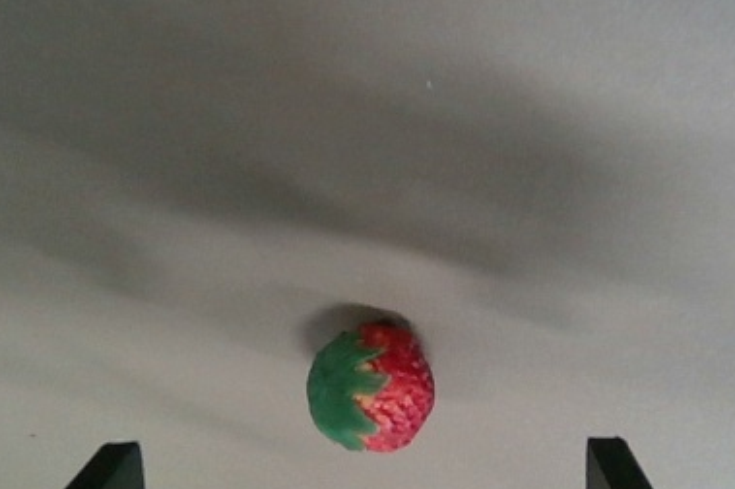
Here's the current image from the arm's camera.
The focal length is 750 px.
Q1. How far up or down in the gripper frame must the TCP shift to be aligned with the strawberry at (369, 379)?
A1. Up by 0.5 cm.

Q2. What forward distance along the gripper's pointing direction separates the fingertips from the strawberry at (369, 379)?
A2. 2.7 cm.

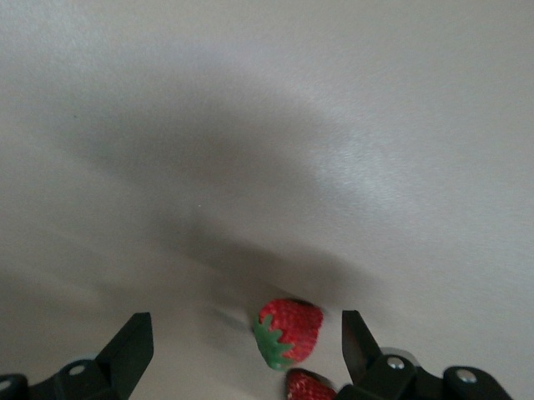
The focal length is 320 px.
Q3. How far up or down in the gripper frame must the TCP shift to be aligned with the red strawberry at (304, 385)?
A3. Down by 3.8 cm.

